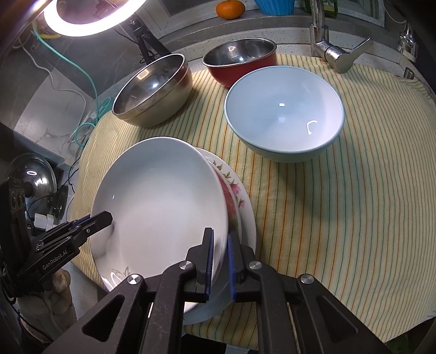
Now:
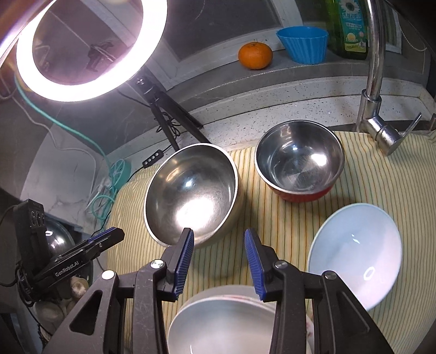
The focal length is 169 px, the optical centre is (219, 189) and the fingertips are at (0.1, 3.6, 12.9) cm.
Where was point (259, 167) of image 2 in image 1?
[206, 62]
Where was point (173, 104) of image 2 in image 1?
[157, 42]
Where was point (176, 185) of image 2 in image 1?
[145, 86]
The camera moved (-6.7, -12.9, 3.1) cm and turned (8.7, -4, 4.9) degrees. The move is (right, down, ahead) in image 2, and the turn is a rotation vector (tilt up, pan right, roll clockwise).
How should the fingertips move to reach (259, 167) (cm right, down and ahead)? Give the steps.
Match in image 1: (206, 62)
Lens distortion: too large to triangulate
Depth ≈ 19.1 cm
Right of the camera ≈ 4.7 cm
Down from the camera ≈ -2.6 cm
Offset = (right, down, depth) − fingertips = (4.7, -2.6, 19.1) − (0.1, 3.6, 12.9) = (4.6, -6.2, 6.2) cm
Between the fingers? no
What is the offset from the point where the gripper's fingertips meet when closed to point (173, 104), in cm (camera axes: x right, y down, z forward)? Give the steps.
Match in image 1: (157, 42)
Lens distortion: too large to triangulate
Depth ≈ 27.6 cm
Right of the camera ≈ -8.5 cm
Down from the camera ≈ -15.8 cm
Offset = (right, down, depth) − fingertips = (-8.5, -15.8, 27.6) − (0.1, 3.6, 12.9) = (-8.6, -19.4, 14.7) cm
Between the fingers? no
